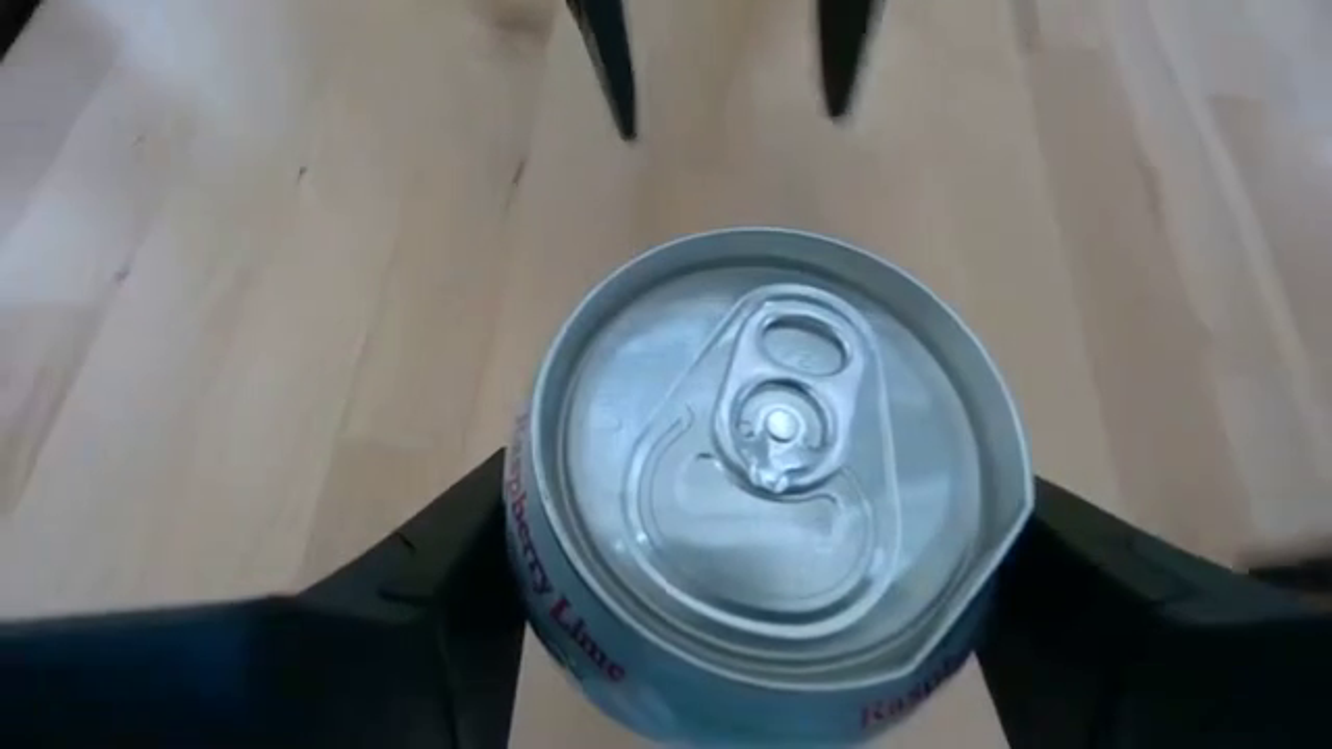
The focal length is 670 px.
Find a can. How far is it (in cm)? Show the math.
Location: (771, 465)
Edge pixels: (531, 398), (984, 592)
Size in pixels = sqrt((984 - 531)^2 + (592 - 398)^2) = 493 px
True size ≈ 5.6 cm
Depth = focal length * true size / size in pixels = 670 * 5.6 / 493 = 7.6 cm
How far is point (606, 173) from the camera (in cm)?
28.0
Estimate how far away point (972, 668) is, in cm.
20.7
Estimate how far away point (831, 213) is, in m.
0.281
